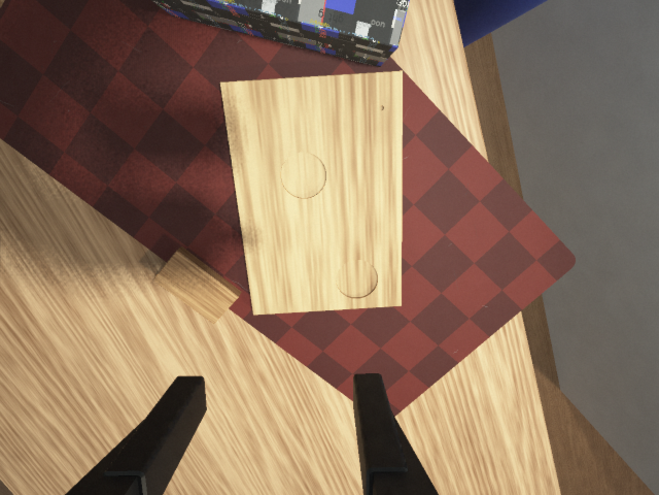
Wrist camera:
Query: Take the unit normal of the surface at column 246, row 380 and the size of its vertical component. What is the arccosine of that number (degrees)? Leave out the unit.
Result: 0
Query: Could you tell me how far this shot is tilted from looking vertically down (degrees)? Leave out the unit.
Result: 19
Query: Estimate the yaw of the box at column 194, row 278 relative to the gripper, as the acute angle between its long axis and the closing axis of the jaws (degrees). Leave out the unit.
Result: 43
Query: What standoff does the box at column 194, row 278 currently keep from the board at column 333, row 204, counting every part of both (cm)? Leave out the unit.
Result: 1
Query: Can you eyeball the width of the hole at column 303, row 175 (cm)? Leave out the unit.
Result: 4
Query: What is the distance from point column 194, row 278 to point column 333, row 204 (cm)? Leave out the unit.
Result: 15
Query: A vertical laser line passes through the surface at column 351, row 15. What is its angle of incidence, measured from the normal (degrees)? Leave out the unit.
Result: 0
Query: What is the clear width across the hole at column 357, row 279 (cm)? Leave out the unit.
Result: 4
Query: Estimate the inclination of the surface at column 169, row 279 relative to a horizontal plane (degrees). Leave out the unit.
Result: 0
